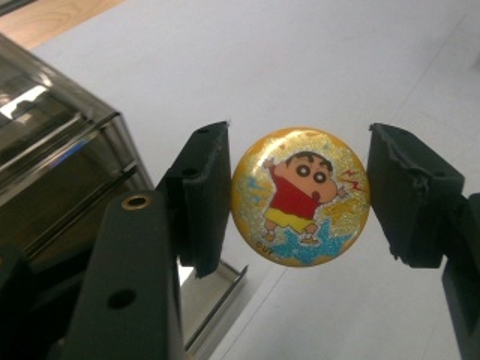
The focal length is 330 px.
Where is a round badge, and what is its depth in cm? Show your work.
Pixel: (300, 189)
Edges: (300, 128), (300, 266)
Size in pixels = 266 - 128 = 138 px
True size ≈ 3.9 cm
Depth = focal length * true size / size in pixels = 330 * 3.9 / 138 = 9.3 cm
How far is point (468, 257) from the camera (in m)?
0.069
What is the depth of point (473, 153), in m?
0.270
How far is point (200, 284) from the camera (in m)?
0.196
